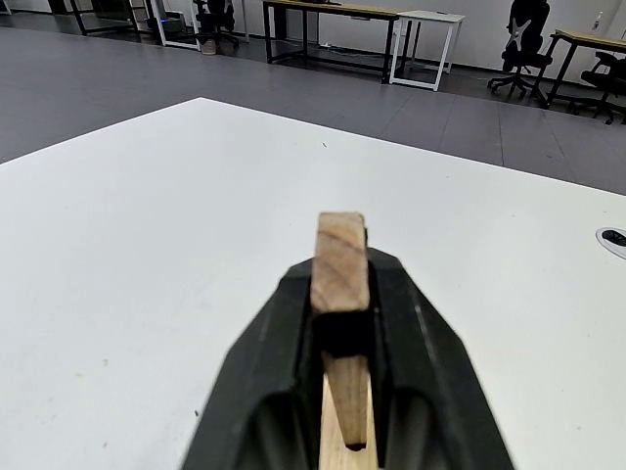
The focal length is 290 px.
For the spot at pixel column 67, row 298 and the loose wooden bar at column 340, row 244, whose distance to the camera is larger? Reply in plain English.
The spot at pixel column 67, row 298 is the farther one.

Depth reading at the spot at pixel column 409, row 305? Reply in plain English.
Depth: 6.4 centimetres.

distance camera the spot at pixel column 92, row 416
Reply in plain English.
The depth is 15.6 centimetres.

